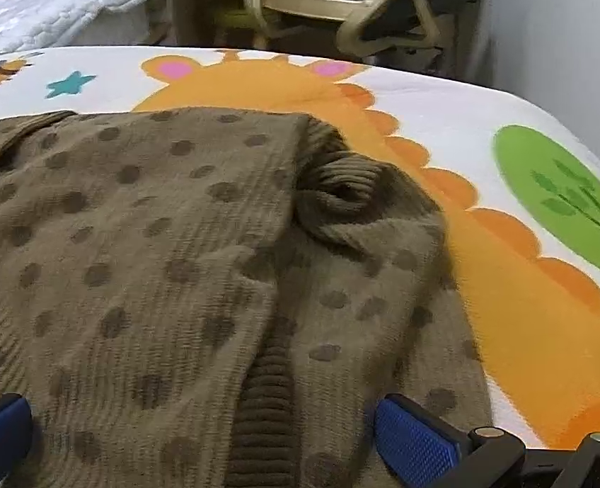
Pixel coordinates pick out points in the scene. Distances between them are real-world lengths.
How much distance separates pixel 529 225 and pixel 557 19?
95.0cm

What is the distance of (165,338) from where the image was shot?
135 mm

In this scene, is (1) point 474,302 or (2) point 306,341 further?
(1) point 474,302

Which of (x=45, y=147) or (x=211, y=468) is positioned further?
(x=45, y=147)

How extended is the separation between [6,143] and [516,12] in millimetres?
1291

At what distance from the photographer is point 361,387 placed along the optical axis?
13.7 cm

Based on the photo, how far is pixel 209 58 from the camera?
1.349ft

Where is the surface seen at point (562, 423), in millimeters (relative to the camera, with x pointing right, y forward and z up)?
(85, 147, -54)

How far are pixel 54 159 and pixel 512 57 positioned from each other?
1308 millimetres

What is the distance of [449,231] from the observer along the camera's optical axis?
229 mm

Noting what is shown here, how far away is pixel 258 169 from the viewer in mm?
185

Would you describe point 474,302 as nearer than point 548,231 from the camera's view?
Yes

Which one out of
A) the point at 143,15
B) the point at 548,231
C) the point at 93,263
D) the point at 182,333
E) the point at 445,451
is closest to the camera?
the point at 445,451

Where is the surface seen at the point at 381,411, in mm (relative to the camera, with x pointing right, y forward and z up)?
(23, 136, -44)

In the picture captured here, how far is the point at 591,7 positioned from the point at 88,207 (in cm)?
95.2

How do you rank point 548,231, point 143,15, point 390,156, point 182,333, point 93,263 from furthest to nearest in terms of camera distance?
point 143,15 → point 390,156 → point 548,231 → point 93,263 → point 182,333

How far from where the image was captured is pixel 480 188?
0.850 ft

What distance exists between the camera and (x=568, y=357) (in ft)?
0.55

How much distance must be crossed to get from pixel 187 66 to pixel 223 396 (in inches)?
13.16

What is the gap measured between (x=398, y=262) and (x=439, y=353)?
3.4cm

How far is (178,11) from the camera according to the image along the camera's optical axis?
4.663ft

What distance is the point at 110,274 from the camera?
0.506 ft

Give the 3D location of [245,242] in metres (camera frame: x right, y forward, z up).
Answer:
(-0.016, 0.160, 0.000)
